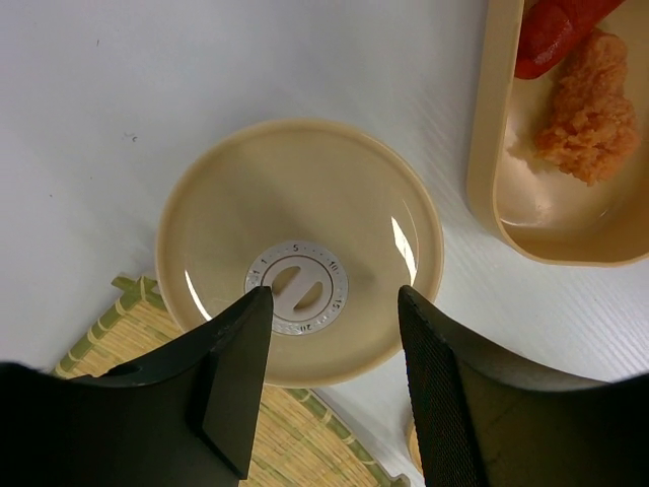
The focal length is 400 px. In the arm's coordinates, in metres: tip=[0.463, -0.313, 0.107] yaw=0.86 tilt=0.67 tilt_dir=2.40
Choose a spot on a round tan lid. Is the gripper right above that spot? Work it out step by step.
Round tan lid: at (305, 208)
Spot straight below the gripper: (331, 282)
Gap right in the picture ≈ -0.010 m
Gap up in the picture ≈ 0.031 m
Picture right, in the arm's axes = (cos(yaw), sin(yaw)) = (cos(0.86), sin(0.86)) = (0.652, 0.758)
Picture up, in the arm's axes = (-sin(yaw), cos(yaw)) = (-0.758, 0.652)
Move = gap right × picture right + gap up × picture up = -0.010 × (0.652, 0.758) + 0.031 × (-0.758, 0.652) = (-0.030, 0.013) m
Target = tip + move = (0.463, -0.313) + (-0.030, 0.013) = (0.433, -0.300) m
Length of the move = √((-0.030)² + 0.013²) = 0.033 m
Lined up (within 0.02 m)? 0.033 ≥ 0.02, so no
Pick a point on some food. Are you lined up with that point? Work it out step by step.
Food: at (589, 139)
Spot straight below the gripper: (331, 282)
Gap right in the picture ≈ 0.123 m
Gap up in the picture ≈ 0.060 m
Picture right, in the arm's axes = (cos(yaw), sin(yaw)) = (cos(0.86), sin(0.86)) = (0.652, 0.758)
Picture up, in the arm's axes = (-sin(yaw), cos(yaw)) = (-0.758, 0.652)
Move = gap right × picture right + gap up × picture up = 0.123 × (0.652, 0.758) + 0.060 × (-0.758, 0.652) = (0.035, 0.132) m
Target = tip + move = (0.463, -0.313) + (0.035, 0.132) = (0.498, -0.181) m
Length of the move = √(0.035² + 0.132²) = 0.137 m
Lined up (within 0.02 m)? 0.137 ≥ 0.02, so no
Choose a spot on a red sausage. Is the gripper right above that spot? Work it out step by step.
Red sausage: at (555, 24)
Spot straight below the gripper: (331, 282)
Gap right in the picture ≈ 0.104 m
Gap up in the picture ≈ 0.111 m
Picture right, in the arm's axes = (cos(yaw), sin(yaw)) = (cos(0.86), sin(0.86)) = (0.652, 0.758)
Picture up, in the arm's axes = (-sin(yaw), cos(yaw)) = (-0.758, 0.652)
Move = gap right × picture right + gap up × picture up = 0.104 × (0.652, 0.758) + 0.111 × (-0.758, 0.652) = (-0.016, 0.151) m
Target = tip + move = (0.463, -0.313) + (-0.016, 0.151) = (0.447, -0.162) m
Length of the move = √((-0.016)² + 0.151²) = 0.152 m
Lined up (within 0.02 m)? 0.152 ≥ 0.02, so no
